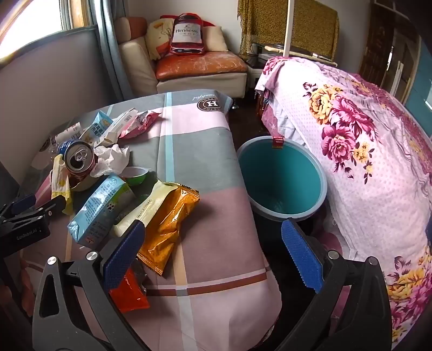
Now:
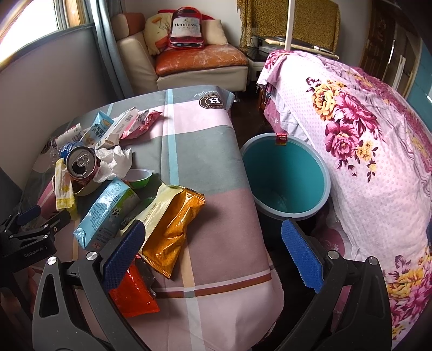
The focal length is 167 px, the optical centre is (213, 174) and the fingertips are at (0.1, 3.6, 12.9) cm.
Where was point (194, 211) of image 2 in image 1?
[188, 207]
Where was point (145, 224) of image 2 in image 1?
[142, 222]
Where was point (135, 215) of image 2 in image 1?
[129, 211]
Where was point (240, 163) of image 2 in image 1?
[236, 163]
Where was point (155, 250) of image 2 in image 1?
[148, 246]
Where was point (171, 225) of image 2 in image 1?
[164, 221]
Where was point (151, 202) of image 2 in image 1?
[146, 198]
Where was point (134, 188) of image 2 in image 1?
[130, 184]
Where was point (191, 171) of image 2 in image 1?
[187, 169]
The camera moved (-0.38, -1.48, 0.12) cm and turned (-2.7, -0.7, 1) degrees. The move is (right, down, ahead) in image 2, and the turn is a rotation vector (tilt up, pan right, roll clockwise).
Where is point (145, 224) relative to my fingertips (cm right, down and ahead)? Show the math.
Same point in image 1: (142, 222)
Lens distortion: too large to triangulate
Depth by eye ≈ 20.6 cm
Right of the camera ≈ -9.2 cm
Down from the camera ≈ 6.9 cm
From the fingertips = (right, down, depth) - fingertips = (-9.2, 6.9, 20.6) - (0.1, 3.6, 12.9) = (-9.3, 3.3, 7.7) cm
Would the fingertips close on that exact spot? no
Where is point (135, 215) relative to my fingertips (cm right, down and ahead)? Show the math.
Same point in image 1: (129, 211)
Lens distortion: noticeable, but triangulation still works here
Without the rotation = (129, 211) rotated by (2.7, 0.7, -1) degrees = (133, 204)
Shift in y = 204 - 215 = -11 px
Pixels from centre = 204 - 174 = 30 px
Depth = (focal length * move down - pixels from centre * move ahead) / shift = (167 * (-1.48) - 30 * 0.12) / (-11) = (-247.16 - 3.6) / (-11) = -250.76 / (-11) = 22.8 cm
Right of the camera ≈ -11.8 cm
Down from the camera ≈ 6.3 cm
From the fingertips = (right, down, depth) - fingertips = (-11.8, 6.3, 22.8) - (0.1, 3.6, 12.9) = (-11.9, 2.7, 9.9) cm
Would the fingertips close on that exact spot? no
